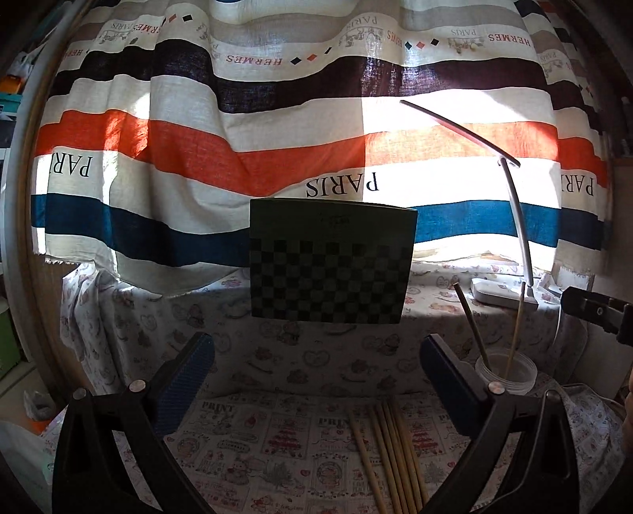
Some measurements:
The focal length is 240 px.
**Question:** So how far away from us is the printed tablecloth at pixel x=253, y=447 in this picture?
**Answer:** 22.3 centimetres.

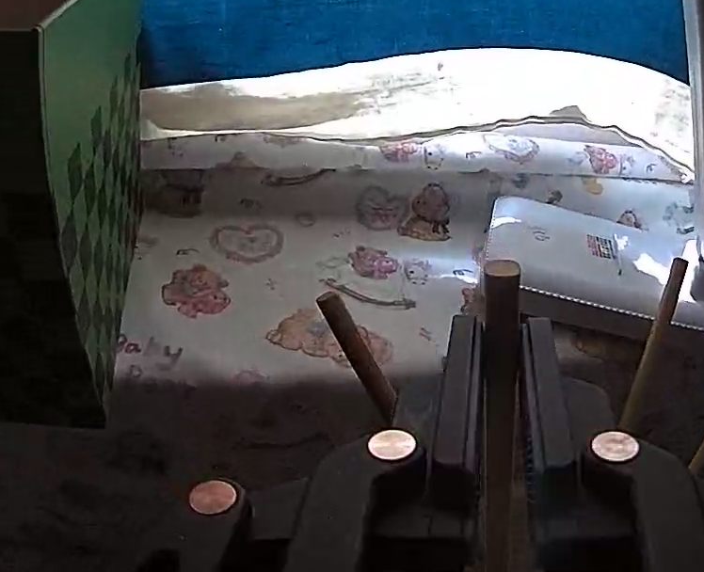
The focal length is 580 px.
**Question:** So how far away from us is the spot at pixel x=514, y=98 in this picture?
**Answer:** 28.3 centimetres.

